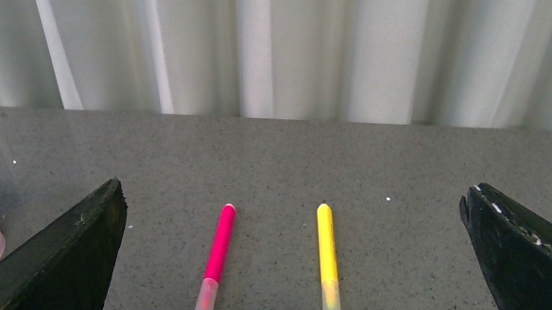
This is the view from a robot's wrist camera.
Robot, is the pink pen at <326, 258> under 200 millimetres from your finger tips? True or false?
false

